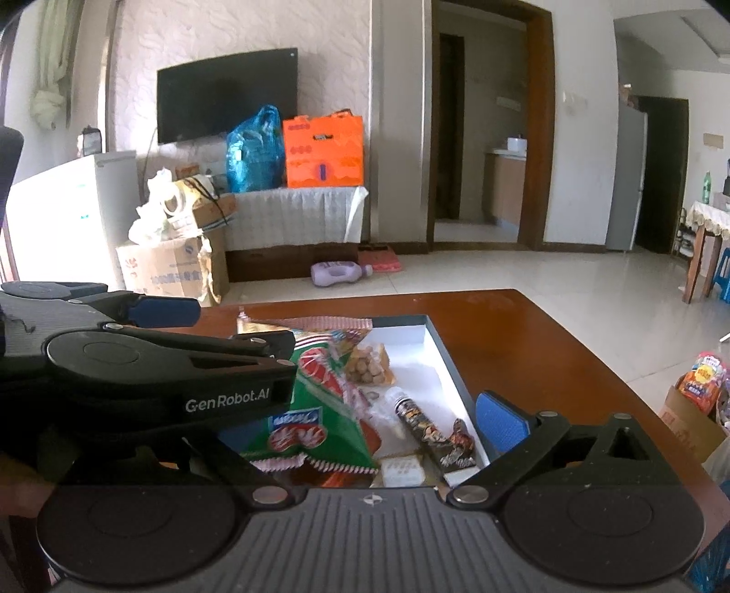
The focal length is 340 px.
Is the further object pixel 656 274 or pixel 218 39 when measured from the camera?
pixel 656 274

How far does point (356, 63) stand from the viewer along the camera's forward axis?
179.9 cm

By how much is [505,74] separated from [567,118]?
1.38 m

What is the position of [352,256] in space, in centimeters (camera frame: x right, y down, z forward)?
(-11.0, -31.9, 194.9)

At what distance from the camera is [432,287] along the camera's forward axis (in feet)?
6.17

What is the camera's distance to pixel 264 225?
1767mm

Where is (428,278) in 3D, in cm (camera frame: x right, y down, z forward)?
(33.0, -19.3, 199.0)

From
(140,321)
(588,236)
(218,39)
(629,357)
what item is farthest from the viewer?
(588,236)

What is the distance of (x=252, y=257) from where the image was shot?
6.056ft

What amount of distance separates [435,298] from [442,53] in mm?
3588

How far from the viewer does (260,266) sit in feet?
6.17

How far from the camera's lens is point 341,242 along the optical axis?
6.233ft

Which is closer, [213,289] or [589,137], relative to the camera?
[213,289]

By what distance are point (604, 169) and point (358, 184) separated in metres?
2.44

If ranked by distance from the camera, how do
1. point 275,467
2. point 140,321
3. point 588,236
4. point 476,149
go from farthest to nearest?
point 476,149 → point 588,236 → point 275,467 → point 140,321

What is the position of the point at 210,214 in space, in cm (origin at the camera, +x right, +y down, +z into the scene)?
(-74.6, -45.1, 140.8)

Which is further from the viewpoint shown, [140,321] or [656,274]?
[656,274]

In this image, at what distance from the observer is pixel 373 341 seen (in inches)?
17.97

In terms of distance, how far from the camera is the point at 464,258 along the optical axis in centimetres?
237.4

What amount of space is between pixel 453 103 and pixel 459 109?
89 mm

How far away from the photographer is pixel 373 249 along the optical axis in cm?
227.3

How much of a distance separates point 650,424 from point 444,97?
12.192 ft

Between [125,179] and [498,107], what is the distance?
12.136ft
